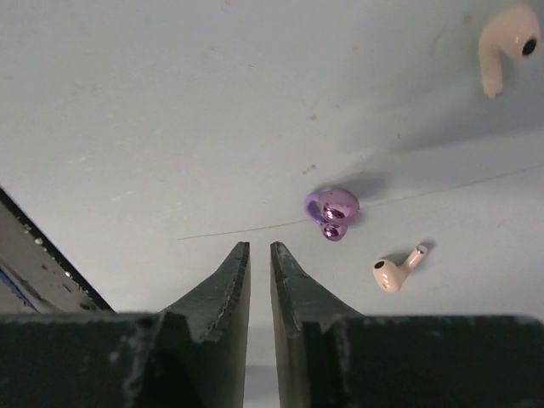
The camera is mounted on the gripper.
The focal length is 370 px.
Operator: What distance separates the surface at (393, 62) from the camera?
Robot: ~5.5 inches
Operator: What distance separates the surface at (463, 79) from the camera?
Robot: ~5.5 inches
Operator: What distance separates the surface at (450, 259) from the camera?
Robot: ~7.7 inches
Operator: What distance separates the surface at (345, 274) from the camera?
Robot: ~8.5 inches
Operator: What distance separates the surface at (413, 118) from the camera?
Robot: ~6.0 inches
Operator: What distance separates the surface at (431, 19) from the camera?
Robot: ~5.1 inches
